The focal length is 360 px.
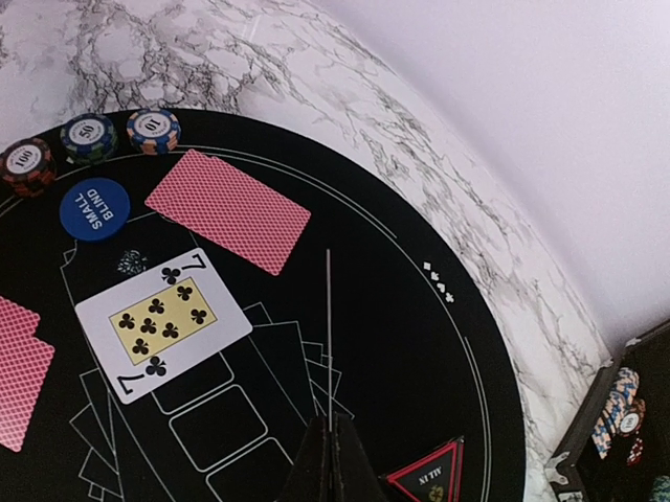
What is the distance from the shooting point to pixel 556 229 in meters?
0.408

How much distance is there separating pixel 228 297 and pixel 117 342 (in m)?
0.072

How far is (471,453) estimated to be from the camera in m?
0.220

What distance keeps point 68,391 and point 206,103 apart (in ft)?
0.828

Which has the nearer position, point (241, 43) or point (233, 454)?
point (233, 454)

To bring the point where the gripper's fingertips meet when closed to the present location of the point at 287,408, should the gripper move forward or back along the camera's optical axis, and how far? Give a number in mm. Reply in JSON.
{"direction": "forward", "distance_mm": 98}

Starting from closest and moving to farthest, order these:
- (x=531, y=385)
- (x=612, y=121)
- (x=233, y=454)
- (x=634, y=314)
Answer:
(x=233, y=454)
(x=531, y=385)
(x=612, y=121)
(x=634, y=314)

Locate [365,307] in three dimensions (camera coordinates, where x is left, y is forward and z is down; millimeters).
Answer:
(-28, 248, 41)

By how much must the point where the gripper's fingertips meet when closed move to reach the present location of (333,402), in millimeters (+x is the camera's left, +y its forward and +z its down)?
(-3, 111, 41)

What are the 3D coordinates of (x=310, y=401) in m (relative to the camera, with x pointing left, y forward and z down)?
(0.009, 0.199, 0.089)

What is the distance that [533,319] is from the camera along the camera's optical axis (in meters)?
0.327

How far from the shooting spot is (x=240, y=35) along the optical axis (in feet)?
1.220

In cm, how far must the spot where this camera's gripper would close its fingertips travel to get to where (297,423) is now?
10.8

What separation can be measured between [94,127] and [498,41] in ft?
1.463

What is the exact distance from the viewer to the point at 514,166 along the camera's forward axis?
1.389 ft

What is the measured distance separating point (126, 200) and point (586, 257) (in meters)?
0.504

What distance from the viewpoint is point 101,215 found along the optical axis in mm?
196

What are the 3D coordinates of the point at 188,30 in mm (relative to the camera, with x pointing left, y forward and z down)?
(156, 339, -248)

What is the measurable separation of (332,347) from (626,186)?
385 mm

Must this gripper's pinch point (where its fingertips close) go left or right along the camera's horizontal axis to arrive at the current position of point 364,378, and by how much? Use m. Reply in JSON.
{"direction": "right", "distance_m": 0.024}

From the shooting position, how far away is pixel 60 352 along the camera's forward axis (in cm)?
15.2

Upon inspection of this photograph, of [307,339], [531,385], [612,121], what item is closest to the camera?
[307,339]

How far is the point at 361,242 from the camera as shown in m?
0.278

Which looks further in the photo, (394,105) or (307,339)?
(394,105)

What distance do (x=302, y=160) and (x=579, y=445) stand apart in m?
0.355

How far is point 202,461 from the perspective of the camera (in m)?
0.158

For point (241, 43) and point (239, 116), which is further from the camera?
point (241, 43)
